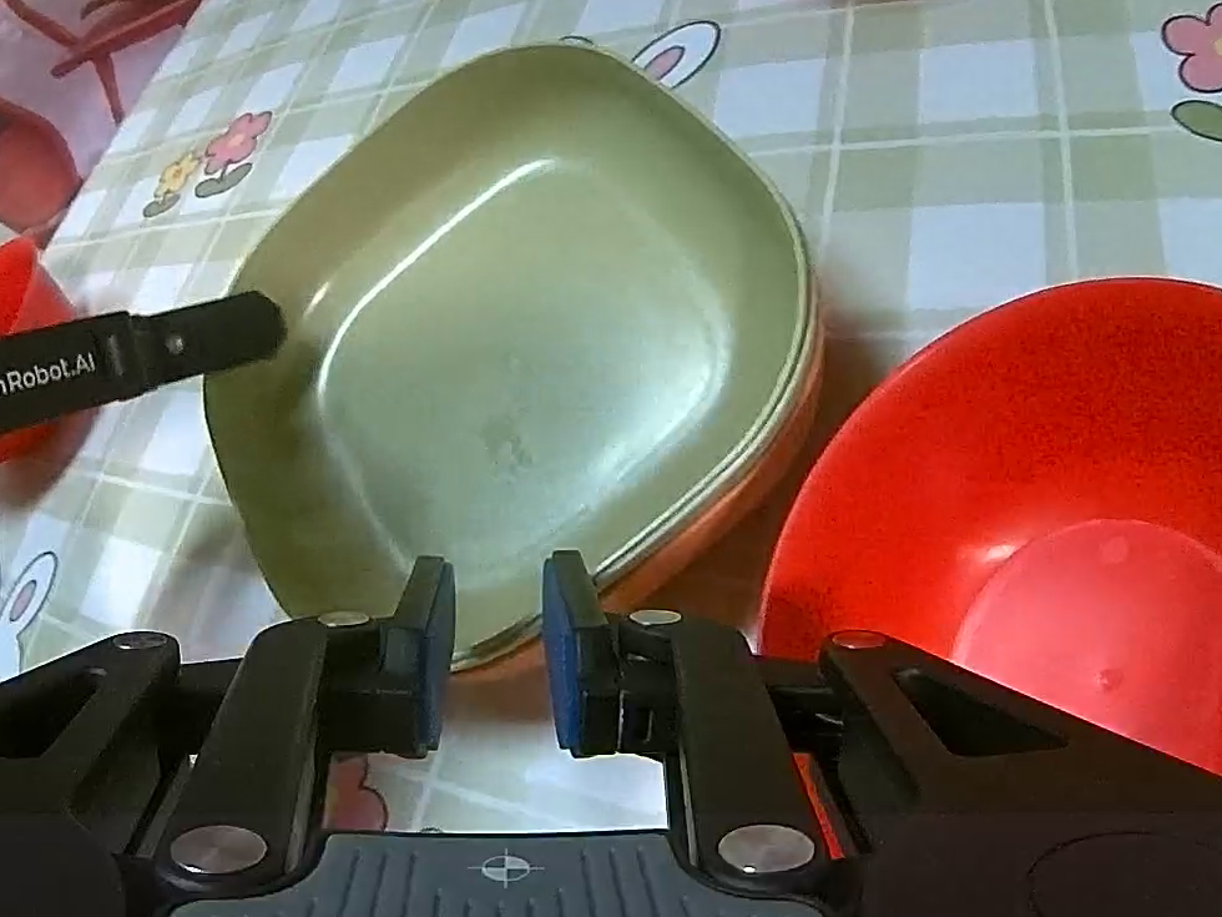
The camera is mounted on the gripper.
**Ignore everything else; how wide is the green plate? Tell me briefly.**
14.1 centimetres, roughly.

**From the green-and-white checked cloth at 957,107, how far is the green plate at 548,305? Tell me briefly.**
Roughly 12.8 centimetres.

**Report the depth value at the green plate. Tell me briefly.**
Around 23.6 centimetres.

